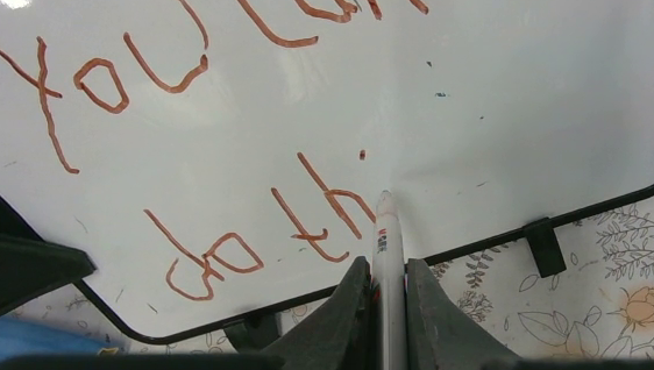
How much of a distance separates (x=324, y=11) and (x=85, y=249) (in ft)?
0.550

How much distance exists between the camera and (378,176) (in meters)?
0.222

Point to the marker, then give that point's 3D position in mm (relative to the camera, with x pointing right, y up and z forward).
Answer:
(386,274), at (17, -25, 137)

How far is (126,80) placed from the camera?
0.212 m

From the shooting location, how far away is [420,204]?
8.93 inches

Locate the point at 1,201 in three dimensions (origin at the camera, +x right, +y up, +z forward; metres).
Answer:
(-0.148, -0.008, 0.251)

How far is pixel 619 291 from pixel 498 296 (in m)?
0.059

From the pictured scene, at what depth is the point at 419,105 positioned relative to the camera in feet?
0.664

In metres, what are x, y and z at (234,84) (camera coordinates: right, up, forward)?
(-0.036, 0.040, 0.208)

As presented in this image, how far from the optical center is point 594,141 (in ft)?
0.656

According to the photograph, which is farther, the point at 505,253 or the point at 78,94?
the point at 505,253

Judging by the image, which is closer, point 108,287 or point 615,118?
point 615,118

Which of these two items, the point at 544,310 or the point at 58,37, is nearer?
the point at 58,37

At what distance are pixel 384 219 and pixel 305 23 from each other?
0.078m

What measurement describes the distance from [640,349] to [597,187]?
0.081m

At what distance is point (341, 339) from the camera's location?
86 mm

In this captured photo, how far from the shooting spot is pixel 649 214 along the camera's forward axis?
235 millimetres

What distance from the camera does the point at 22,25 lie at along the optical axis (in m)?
0.206
